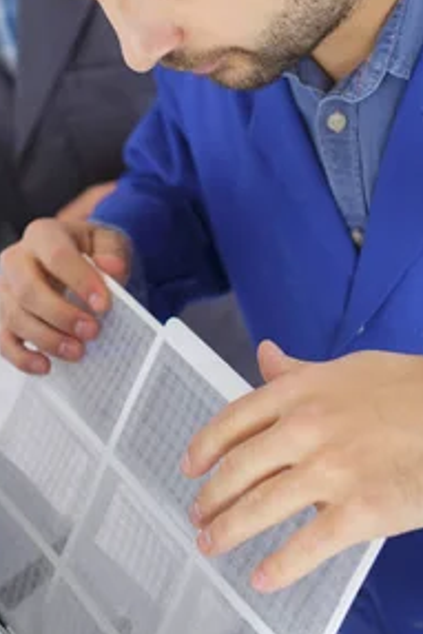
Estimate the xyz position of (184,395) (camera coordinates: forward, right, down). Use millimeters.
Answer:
(693, -15, 43)

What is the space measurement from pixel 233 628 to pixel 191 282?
1.73 feet

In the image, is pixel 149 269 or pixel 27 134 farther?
pixel 27 134

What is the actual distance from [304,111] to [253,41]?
5.4 inches

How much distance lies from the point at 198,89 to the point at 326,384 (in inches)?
18.1

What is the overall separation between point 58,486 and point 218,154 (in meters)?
0.35

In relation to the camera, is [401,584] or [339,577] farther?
[401,584]

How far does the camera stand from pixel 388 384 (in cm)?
62

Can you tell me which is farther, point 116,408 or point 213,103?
point 213,103

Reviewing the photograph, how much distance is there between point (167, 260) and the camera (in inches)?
42.9

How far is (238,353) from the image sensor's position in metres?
1.61

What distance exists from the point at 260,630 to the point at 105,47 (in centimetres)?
98

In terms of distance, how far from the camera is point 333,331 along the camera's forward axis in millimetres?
970

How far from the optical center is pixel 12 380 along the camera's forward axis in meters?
1.62

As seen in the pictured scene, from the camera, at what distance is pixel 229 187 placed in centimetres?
102

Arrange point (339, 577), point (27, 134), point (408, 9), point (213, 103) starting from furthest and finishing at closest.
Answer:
point (27, 134)
point (213, 103)
point (408, 9)
point (339, 577)

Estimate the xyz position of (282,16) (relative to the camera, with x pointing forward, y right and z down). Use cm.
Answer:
(80, 4, -19)

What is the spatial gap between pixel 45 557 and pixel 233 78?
336 millimetres

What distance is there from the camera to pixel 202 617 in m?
0.66

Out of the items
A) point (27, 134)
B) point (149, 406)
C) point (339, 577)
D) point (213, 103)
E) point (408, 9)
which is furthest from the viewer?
point (27, 134)

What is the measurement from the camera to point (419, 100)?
2.72ft

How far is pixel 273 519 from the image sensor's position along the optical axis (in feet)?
1.98

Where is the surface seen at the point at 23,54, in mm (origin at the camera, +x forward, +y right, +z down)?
(1489, -224, -313)
